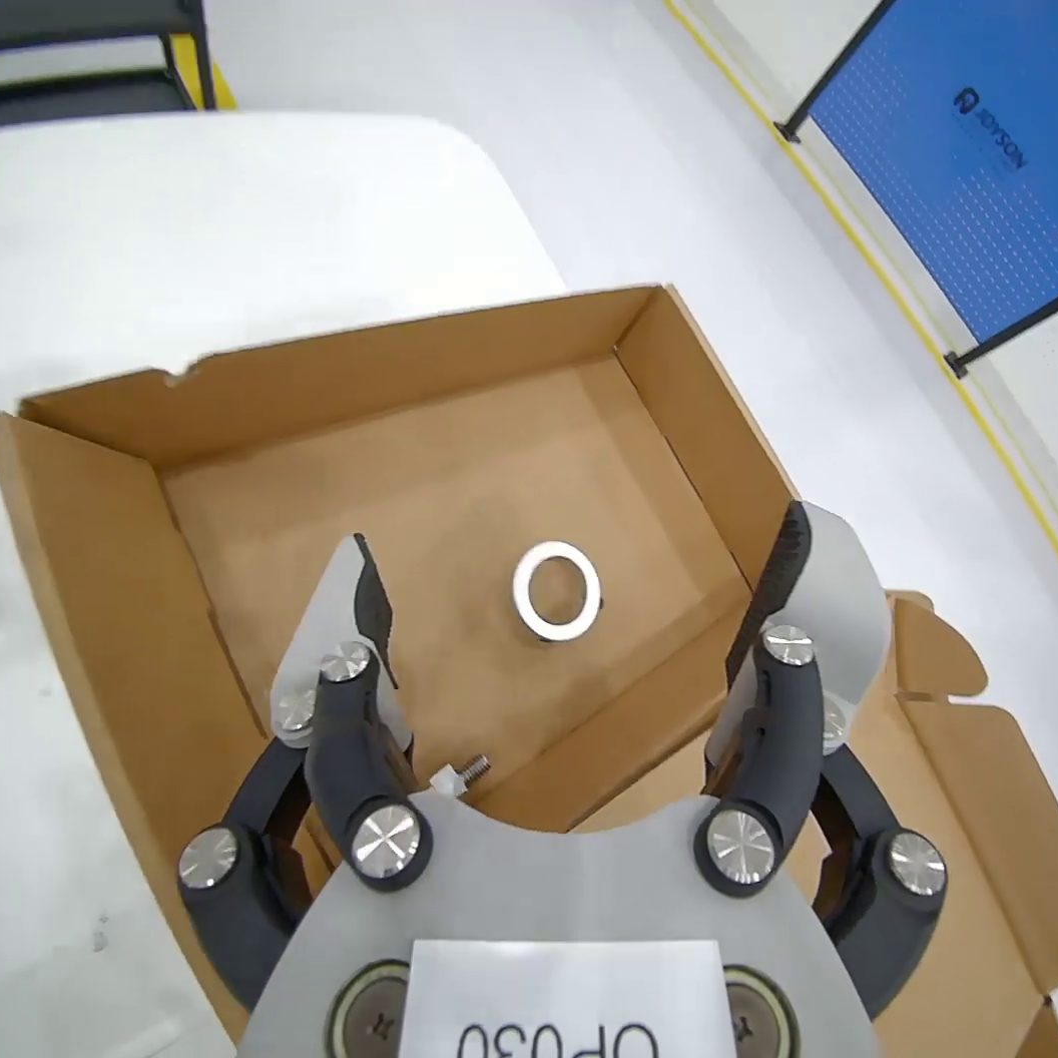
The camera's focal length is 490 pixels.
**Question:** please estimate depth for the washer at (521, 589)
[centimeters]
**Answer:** About 26 cm

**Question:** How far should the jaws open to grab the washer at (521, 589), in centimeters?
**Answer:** About 5 cm

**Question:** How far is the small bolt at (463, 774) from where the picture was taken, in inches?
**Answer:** About 9 in

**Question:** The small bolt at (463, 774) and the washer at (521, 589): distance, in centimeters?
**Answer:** About 9 cm

